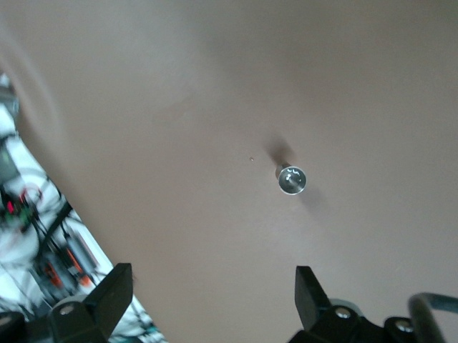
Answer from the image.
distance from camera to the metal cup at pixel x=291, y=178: 47 centimeters
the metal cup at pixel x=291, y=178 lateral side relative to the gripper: Right
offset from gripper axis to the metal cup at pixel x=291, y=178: Right: 11 centimeters, up: 3 centimeters
